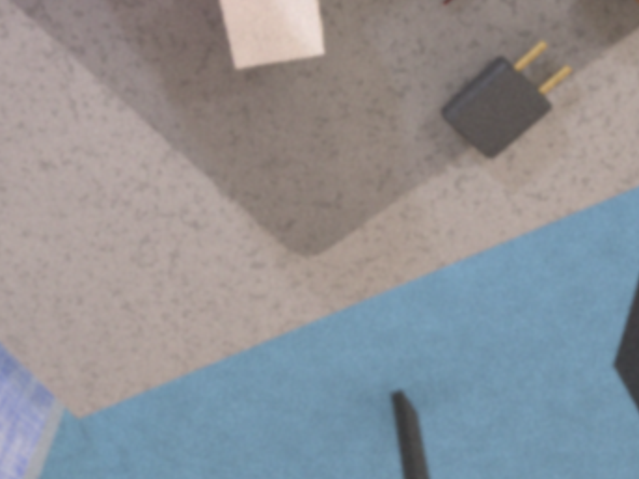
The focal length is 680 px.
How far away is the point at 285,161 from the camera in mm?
371

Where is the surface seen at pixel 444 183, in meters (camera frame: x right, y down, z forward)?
(0.070, -0.032, 0.384)

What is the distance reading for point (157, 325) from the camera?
44.1 centimetres

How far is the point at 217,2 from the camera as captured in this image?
31.9 centimetres

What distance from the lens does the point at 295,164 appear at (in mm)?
373

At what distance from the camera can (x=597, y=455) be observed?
1954 mm

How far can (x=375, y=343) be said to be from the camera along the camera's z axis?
1.70 metres

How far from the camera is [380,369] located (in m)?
1.75

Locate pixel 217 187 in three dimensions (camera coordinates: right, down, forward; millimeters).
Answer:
(-58, -30, 382)

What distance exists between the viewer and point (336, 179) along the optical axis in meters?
0.38
